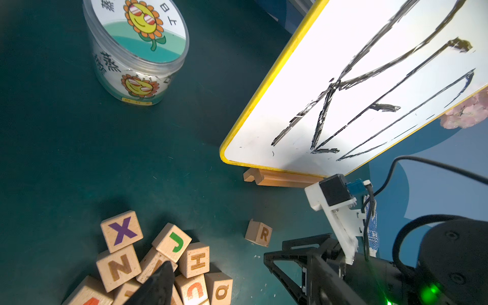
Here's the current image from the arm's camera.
> Is the round labelled jar left of the robot's gripper in this frame?
Yep
> Which horizontal direction should the whiteboard near x=377, y=65 be moved so that it is in the centre of the image, not off to one side?
Left
> Which side of the wooden stand near x=272, y=178 are the jaws on in the picture, left or right?
Left
